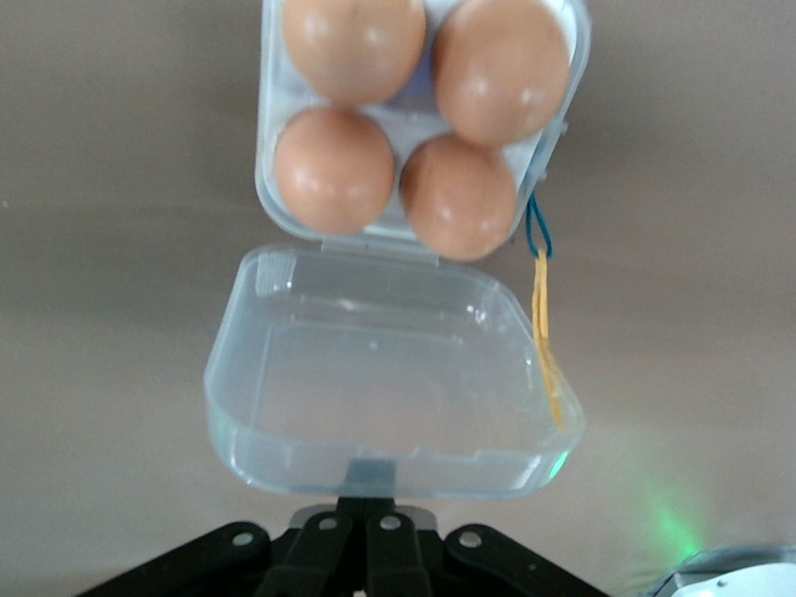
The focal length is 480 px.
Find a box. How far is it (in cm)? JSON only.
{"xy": [279, 138], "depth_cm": 16.5}
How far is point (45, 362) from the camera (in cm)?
26.0
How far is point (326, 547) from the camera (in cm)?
10.8
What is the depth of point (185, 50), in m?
0.17
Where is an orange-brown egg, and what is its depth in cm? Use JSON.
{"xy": [458, 195], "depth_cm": 17.0}
